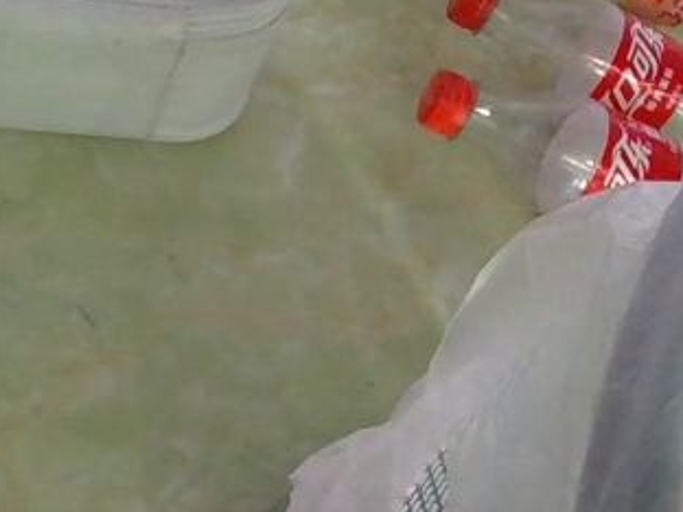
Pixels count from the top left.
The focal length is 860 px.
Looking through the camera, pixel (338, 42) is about 18.0 in away.
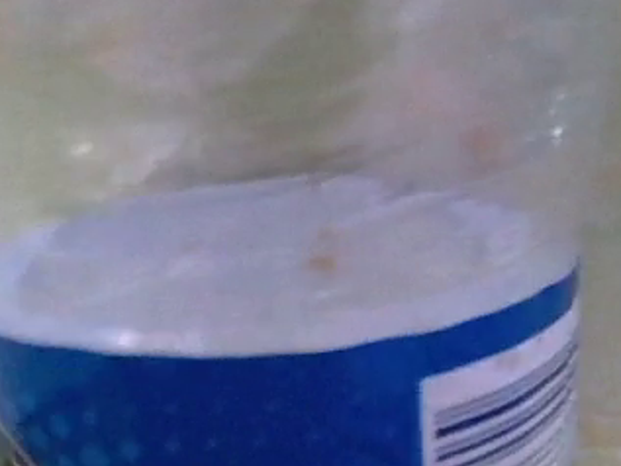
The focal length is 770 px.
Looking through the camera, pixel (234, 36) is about 3.9 in away.
